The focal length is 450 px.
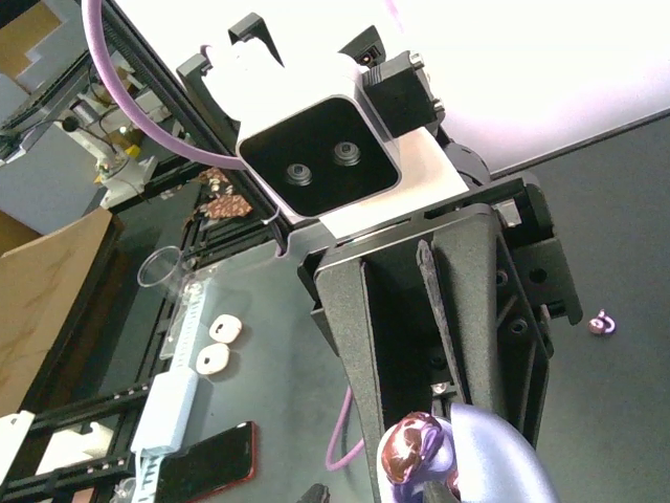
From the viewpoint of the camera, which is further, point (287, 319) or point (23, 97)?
point (23, 97)

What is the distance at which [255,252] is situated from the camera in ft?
2.885

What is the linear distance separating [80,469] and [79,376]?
177.2 centimetres

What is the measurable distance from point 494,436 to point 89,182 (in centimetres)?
417.3

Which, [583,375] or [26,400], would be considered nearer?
[583,375]

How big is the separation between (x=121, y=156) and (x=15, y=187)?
2.613 metres

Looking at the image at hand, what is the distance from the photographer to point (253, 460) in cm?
57.7

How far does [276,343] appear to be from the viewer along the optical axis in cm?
69.8

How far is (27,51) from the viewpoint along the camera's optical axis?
3.706 m

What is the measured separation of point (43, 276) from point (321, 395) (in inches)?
106.84

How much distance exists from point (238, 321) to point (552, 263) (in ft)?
2.135

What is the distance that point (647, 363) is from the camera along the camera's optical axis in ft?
1.414

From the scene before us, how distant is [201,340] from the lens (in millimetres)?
789

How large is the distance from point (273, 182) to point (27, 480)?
2.780 ft

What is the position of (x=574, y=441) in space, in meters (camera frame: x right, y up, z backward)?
(0.231, -0.183, -0.419)

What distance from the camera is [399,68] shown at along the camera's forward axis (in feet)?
0.434

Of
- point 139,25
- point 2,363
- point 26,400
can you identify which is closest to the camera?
point 139,25

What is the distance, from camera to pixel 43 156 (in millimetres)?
3465

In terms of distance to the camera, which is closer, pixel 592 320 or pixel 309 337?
pixel 592 320

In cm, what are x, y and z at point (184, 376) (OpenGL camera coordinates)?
(-22.8, -19.1, -70.5)

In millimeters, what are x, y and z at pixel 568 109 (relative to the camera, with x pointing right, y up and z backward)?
(374, 227, -697)

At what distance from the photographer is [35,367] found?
6.877 ft

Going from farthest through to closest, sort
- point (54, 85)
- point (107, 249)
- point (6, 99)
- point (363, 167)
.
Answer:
point (6, 99), point (107, 249), point (54, 85), point (363, 167)
